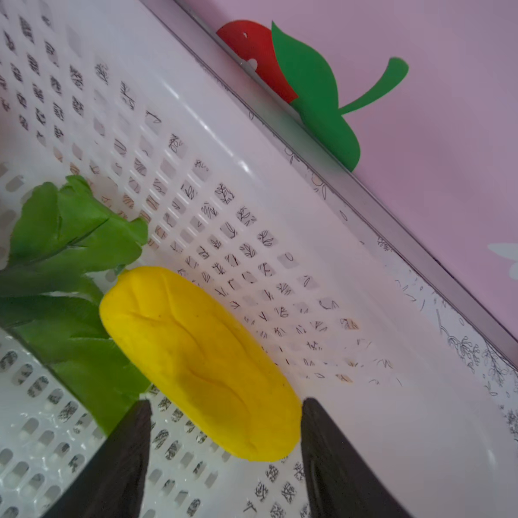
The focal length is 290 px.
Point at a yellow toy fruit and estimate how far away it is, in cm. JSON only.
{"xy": [185, 342], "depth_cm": 12.3}
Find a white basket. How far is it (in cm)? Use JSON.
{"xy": [105, 105], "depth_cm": 10.5}
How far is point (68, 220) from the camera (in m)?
0.149
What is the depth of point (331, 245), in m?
0.092
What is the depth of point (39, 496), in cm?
14.6
